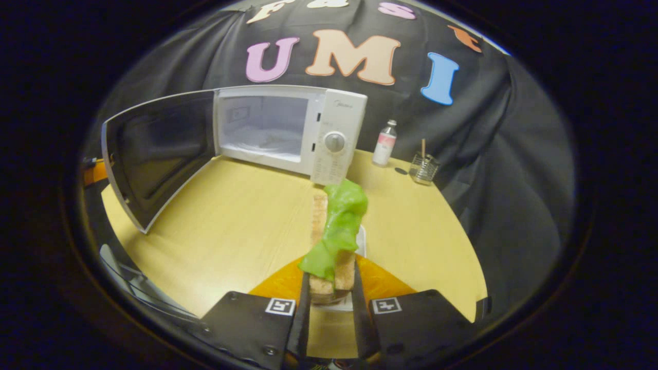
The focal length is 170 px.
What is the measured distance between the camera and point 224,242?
0.725 ft

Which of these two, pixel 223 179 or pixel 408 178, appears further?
pixel 408 178

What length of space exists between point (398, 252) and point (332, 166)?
247 mm

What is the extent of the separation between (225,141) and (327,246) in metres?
0.48

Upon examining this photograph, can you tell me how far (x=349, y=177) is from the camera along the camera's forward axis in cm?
48.7

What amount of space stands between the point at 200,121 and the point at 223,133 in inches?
4.32

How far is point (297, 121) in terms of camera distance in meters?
0.36

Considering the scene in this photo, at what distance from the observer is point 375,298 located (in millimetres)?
69

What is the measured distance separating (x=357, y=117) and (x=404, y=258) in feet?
1.05

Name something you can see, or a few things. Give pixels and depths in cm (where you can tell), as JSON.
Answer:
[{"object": "small bottle", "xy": [385, 143], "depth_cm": 54.2}, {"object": "door", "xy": [154, 154]}, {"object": "sandwich", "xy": [320, 214]}, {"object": "stick", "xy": [423, 149], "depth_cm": 55.2}, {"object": "white tray", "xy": [362, 239]}]

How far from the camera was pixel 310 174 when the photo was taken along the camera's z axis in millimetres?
418

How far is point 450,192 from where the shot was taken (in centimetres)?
73.7

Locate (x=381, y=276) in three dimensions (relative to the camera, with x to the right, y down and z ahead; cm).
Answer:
(3.5, 6.8, 9.4)

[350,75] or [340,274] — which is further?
[350,75]

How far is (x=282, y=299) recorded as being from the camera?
0.06 meters

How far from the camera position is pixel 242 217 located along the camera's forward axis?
0.912 feet

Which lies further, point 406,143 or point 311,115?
point 406,143

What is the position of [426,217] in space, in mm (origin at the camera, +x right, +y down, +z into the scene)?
(260, 86, 382)
